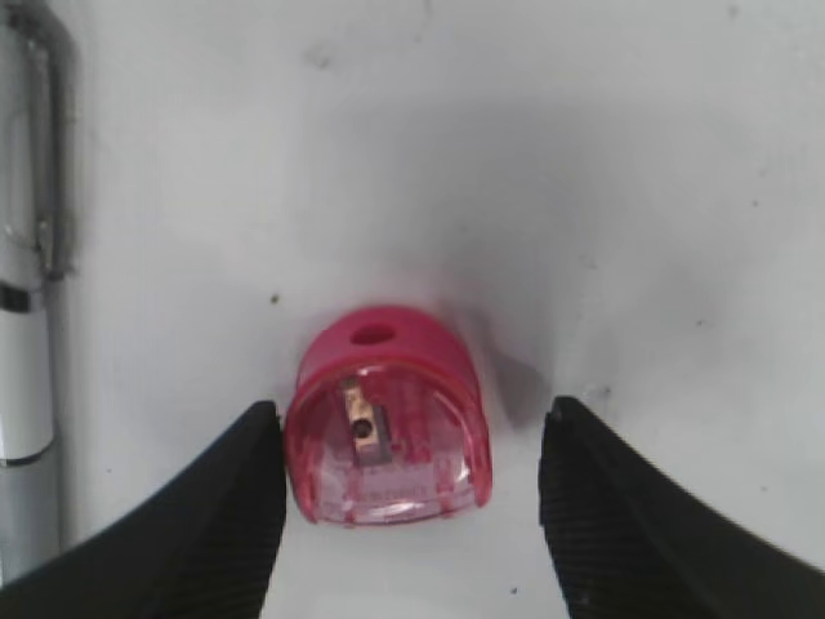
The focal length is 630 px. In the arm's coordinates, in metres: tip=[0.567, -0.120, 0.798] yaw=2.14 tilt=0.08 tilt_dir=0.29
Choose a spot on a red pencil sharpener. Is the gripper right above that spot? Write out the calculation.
Red pencil sharpener: at (388, 432)
Spot straight below the gripper: (408, 417)
Gap right in the picture ~ -0.003 m
Gap up in the picture ~ 0.007 m (as if seen from straight overhead; perspective puts the point's pixel below the landing spot)
Picture right, in the arm's axes = (cos(yaw), sin(yaw)) = (cos(2.14), sin(2.14)) = (-0.539, 0.842)
Picture up, in the arm's axes = (-sin(yaw), cos(yaw)) = (-0.842, -0.539)
Move = gap right * picture right + gap up * picture up = -0.003 * (-0.539, 0.842) + 0.007 * (-0.842, -0.539) = (-0.004, -0.006) m
New position = tip + move = (0.567, -0.120) + (-0.004, -0.006) = (0.563, -0.126) m
Length of the move = sqrt((-0.004)**2 + (-0.006)**2) = 0.007 m
Lined up (within 0.02 m)? 0.007 < 0.02, so yes
